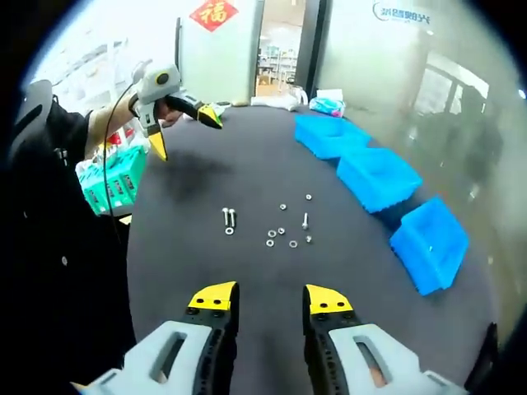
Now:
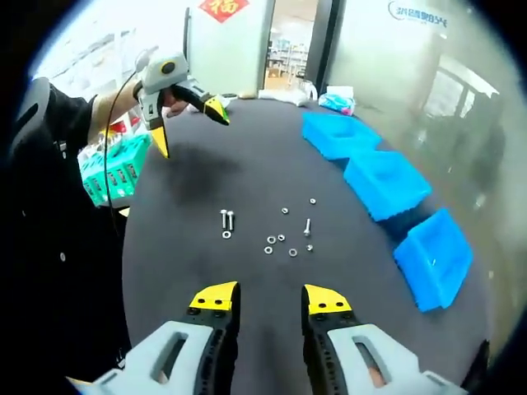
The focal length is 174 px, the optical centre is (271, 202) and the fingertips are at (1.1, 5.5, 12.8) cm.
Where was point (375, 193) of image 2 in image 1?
[368, 187]
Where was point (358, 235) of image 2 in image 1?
[354, 228]
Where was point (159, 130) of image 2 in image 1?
[157, 135]
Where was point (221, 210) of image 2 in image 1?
[223, 208]
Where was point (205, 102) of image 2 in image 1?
[198, 109]
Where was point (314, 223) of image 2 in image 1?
[311, 217]
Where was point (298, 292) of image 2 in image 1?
[299, 289]
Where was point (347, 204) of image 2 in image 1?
[342, 199]
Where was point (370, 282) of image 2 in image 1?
[368, 270]
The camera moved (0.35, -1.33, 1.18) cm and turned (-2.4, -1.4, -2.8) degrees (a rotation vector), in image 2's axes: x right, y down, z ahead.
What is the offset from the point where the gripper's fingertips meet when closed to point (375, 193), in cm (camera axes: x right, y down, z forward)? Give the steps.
In image 1: (368, 187)
Lens distortion: too large to triangulate
Depth ~ 22.0 cm
Right of the camera ~ 15.1 cm
Down from the camera ~ -1.3 cm
Offset = (right, down, depth) - fingertips = (15.1, -1.3, 22.0) - (1.1, 5.5, 12.8) = (14.0, -6.8, 9.2) cm
If I closed now, would that point be between the fingertips? no
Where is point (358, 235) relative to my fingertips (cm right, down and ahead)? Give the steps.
In image 1: (354, 228)
Lens distortion: too large to triangulate
Depth ~ 21.3 cm
Right of the camera ~ 11.8 cm
Down from the camera ~ 4.5 cm
Offset = (right, down, depth) - fingertips = (11.8, 4.5, 21.3) - (1.1, 5.5, 12.8) = (10.7, -1.0, 8.5) cm
If I closed now, would that point be between the fingertips? no
